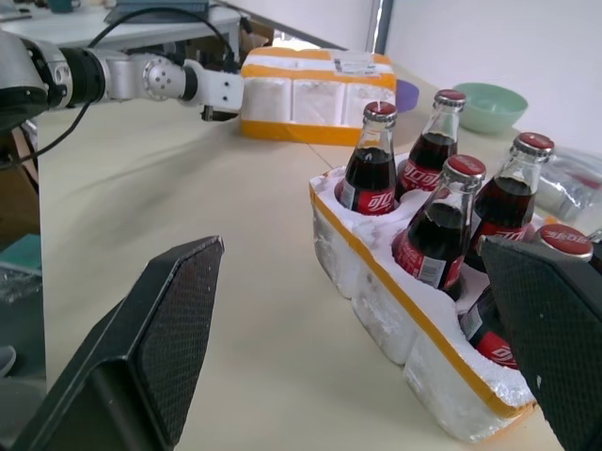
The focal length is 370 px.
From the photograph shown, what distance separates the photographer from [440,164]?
1.175 ft

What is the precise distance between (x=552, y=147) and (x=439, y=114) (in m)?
0.103

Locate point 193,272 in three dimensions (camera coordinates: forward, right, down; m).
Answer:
(0.079, -0.022, 0.010)

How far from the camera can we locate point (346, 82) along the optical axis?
1.835 feet

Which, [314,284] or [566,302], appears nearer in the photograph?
[566,302]

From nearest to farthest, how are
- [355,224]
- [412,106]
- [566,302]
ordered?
[566,302], [355,224], [412,106]

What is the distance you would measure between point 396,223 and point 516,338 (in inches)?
9.61

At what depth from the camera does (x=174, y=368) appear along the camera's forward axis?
0.226 feet

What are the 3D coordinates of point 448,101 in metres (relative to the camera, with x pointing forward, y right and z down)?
(0.333, 0.133, -0.110)

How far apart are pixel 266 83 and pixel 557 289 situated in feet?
1.779

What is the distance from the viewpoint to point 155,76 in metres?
0.455

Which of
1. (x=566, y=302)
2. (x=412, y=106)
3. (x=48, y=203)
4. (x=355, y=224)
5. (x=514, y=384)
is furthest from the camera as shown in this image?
(x=412, y=106)

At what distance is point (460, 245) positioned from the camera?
0.266 m

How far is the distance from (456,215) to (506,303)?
178 mm

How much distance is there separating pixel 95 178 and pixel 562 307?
1.836 feet

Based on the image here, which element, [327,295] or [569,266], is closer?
[569,266]

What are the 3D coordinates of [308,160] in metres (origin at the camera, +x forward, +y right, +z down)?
(0.569, 0.015, -0.096)

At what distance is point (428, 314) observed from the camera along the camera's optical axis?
0.250 meters

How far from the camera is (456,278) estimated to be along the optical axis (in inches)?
11.51

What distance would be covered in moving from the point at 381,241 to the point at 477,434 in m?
0.151

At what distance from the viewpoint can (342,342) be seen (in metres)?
0.337

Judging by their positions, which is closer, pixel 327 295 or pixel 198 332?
pixel 198 332

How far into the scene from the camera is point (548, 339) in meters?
0.073
